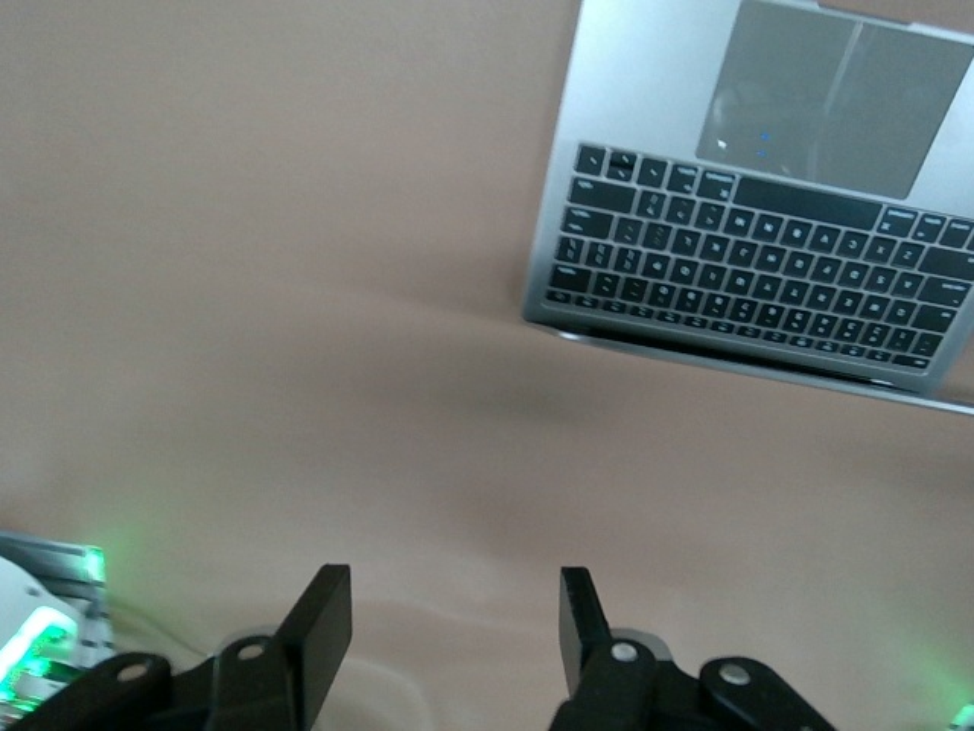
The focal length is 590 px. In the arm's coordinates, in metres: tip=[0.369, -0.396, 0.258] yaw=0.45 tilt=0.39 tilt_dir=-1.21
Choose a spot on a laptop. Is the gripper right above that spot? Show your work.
Laptop: pixel (761, 259)
Spot straight below the gripper: (488, 286)
Offset right in the image ≈ 0.176 m
Offset up in the image ≈ 0.018 m
Image right, in the arm's axes = (cos(yaw), sin(yaw)) = (cos(0.45), sin(0.45)) = (0.900, 0.435)
Image up, in the arm's axes = (-sin(yaw), cos(yaw)) = (-0.435, 0.900)
Move = offset right × image right + offset up × image up = 0.176 × (0.900, 0.435) + 0.018 × (-0.435, 0.900) = (0.151, 0.093) m
Goal = tip + move = (0.369, -0.396) + (0.151, 0.093) = (0.520, -0.303) m
Distance to move = √(0.151² + 0.093²) = 0.177 m
Lined up (within 0.02 m)? 0.177 ≥ 0.02, so no
